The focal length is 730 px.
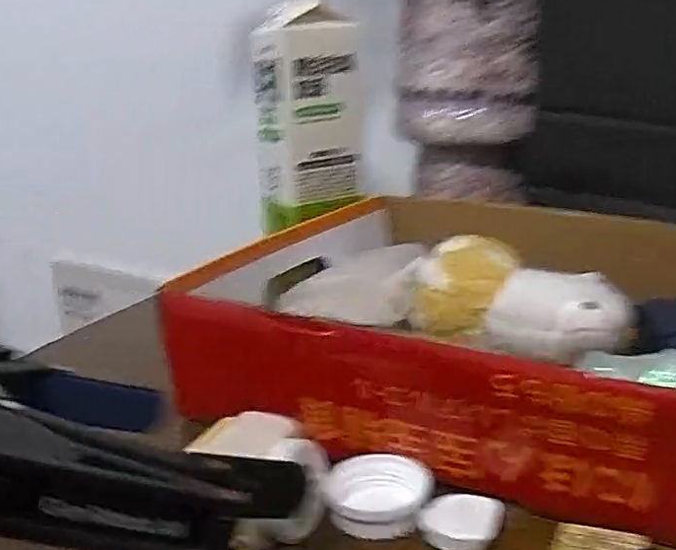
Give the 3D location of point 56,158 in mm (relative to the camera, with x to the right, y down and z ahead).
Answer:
(-509, -220, 1245)

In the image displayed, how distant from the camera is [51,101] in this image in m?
1.209

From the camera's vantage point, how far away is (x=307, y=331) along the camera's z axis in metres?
0.307

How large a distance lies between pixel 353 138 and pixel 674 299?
1.004ft

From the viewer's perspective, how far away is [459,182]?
62.9 cm

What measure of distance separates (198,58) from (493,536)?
0.840 meters

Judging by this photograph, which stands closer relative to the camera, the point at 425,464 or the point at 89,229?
the point at 425,464

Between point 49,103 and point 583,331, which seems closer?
point 583,331

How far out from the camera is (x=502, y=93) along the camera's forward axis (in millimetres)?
588

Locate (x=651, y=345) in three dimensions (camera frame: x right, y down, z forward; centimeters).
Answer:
(16.7, 3.5, 36.6)

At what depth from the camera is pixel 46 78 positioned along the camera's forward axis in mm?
1204

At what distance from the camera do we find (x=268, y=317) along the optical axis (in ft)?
1.046

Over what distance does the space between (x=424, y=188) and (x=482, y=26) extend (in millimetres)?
158

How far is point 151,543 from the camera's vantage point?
169 millimetres

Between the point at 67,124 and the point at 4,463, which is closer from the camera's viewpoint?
the point at 4,463

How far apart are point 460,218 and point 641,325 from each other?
155 millimetres

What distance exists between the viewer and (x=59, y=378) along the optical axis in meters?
0.268

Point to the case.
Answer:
[248, 439]
